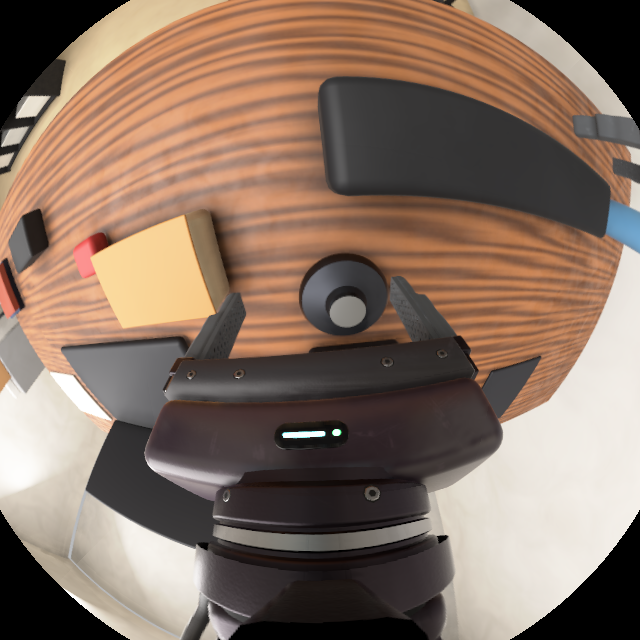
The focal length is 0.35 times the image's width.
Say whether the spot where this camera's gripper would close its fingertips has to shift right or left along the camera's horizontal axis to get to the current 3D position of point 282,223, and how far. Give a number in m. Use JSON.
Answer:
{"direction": "left", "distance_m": 0.033}

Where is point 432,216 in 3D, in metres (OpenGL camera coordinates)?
(0.118, 0.108, -0.197)

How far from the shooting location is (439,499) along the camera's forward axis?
1.514 meters

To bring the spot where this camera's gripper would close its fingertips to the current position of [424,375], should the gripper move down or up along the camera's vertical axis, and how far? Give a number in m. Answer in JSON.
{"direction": "down", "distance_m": 0.036}

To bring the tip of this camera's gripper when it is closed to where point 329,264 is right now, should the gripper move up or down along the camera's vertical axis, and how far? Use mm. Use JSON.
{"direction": "up", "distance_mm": 36}

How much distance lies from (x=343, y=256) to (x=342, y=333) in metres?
0.091

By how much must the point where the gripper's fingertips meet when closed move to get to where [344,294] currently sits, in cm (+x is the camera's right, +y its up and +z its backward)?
(2.7, 0.6, -5.1)

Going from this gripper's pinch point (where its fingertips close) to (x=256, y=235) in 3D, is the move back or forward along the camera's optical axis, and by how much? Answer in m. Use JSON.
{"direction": "forward", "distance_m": 0.045}

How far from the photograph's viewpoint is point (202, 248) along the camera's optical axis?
17.5 cm

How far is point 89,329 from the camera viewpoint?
266 mm

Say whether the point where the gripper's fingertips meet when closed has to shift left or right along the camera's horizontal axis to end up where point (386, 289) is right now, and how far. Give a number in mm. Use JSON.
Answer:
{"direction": "right", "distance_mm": 74}

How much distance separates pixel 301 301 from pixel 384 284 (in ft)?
0.294

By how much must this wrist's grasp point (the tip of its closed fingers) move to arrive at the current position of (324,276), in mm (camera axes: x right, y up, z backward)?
(8, 25, -56)

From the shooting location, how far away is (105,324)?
261 mm

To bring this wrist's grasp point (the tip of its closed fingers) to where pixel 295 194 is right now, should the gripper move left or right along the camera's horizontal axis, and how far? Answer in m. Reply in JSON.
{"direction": "left", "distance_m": 0.020}

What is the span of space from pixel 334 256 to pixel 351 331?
90 mm

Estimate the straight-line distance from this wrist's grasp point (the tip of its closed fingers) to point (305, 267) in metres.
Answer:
0.077

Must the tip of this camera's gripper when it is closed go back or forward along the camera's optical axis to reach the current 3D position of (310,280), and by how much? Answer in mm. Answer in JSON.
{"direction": "forward", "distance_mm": 59}

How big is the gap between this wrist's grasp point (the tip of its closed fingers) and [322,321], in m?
0.087

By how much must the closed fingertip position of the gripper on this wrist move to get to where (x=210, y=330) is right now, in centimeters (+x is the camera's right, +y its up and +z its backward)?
(-6.0, -2.4, 4.4)
